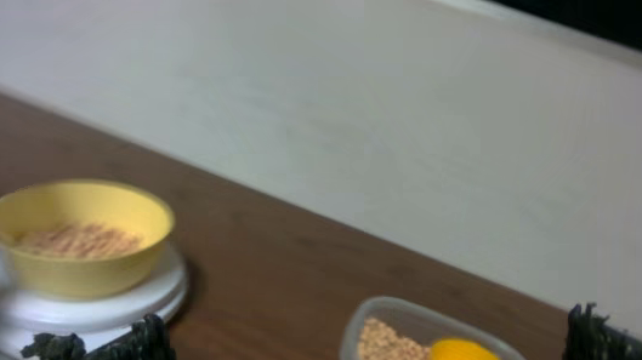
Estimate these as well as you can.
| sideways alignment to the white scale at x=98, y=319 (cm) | left by 19.3 |
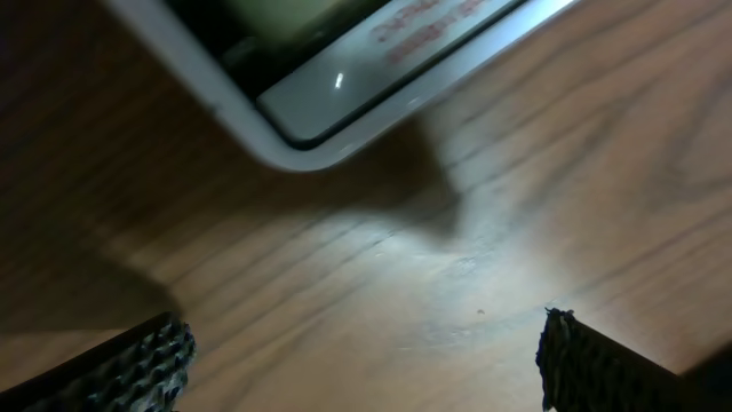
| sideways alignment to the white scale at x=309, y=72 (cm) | left by 0.9 |
